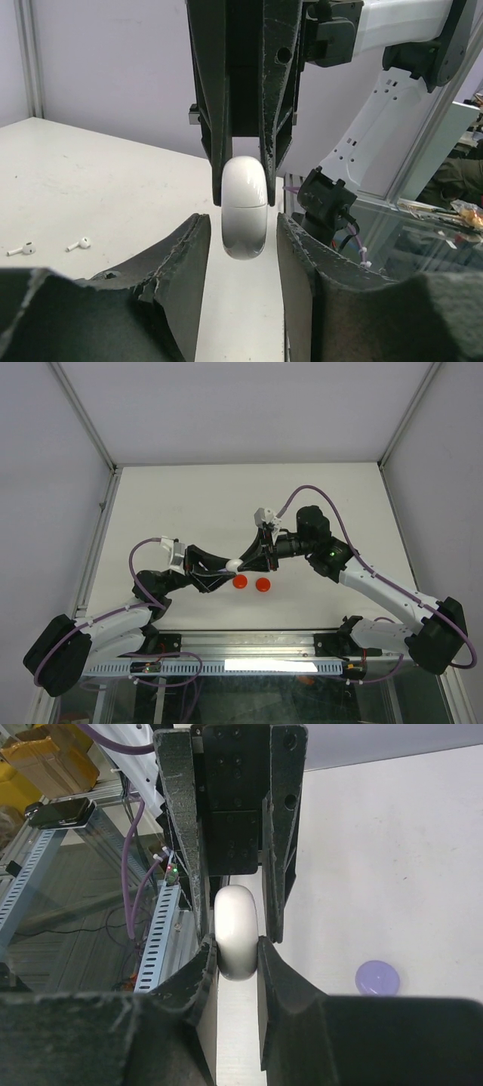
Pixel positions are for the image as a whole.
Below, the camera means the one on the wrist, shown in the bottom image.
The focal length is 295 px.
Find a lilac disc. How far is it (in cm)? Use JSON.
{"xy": [377, 978], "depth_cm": 35.6}
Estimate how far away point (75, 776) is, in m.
0.73
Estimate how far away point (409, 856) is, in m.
0.45
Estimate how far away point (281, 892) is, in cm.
16.3
